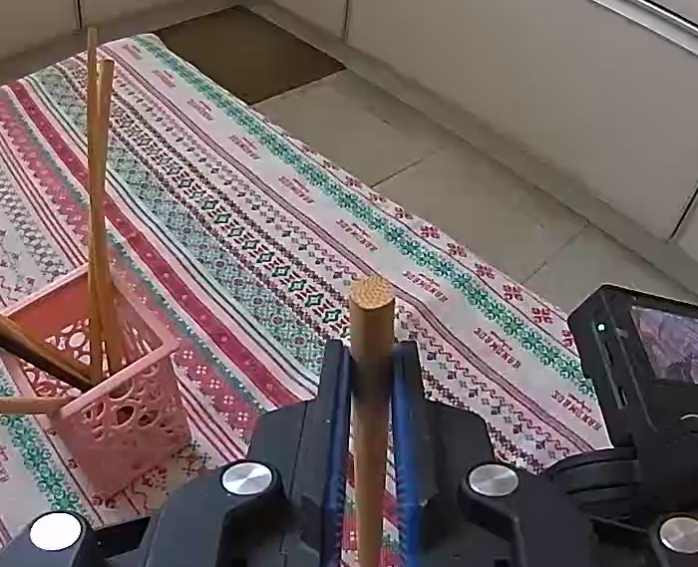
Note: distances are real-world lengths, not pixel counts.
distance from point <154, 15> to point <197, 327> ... 1093 mm
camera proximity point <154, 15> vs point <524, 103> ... point <524, 103>
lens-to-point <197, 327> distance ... 407 mm
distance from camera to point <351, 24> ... 1124 mm
